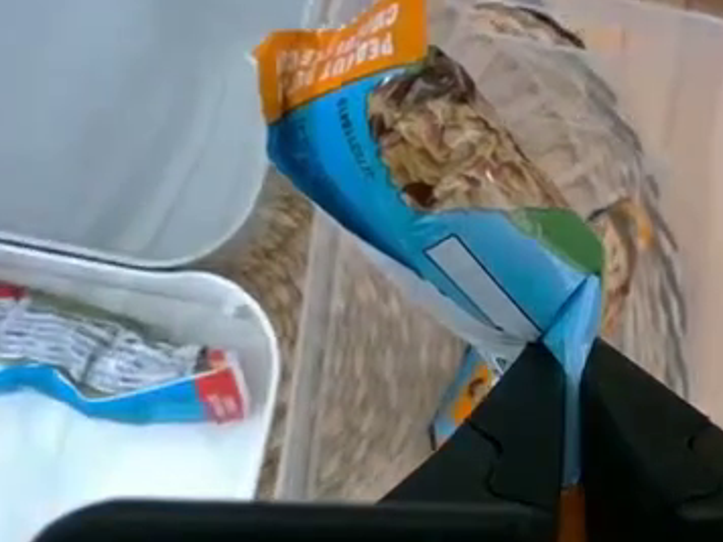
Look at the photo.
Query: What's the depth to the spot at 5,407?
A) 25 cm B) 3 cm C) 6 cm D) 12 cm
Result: A
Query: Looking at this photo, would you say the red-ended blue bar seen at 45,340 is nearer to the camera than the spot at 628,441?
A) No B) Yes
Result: A
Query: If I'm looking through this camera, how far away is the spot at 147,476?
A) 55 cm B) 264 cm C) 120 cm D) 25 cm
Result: D
